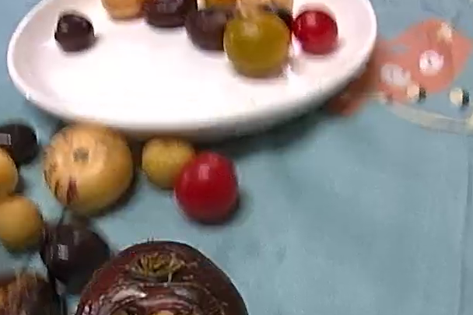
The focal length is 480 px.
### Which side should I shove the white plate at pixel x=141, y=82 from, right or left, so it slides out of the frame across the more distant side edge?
left

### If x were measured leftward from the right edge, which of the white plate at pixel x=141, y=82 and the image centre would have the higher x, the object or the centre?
the object

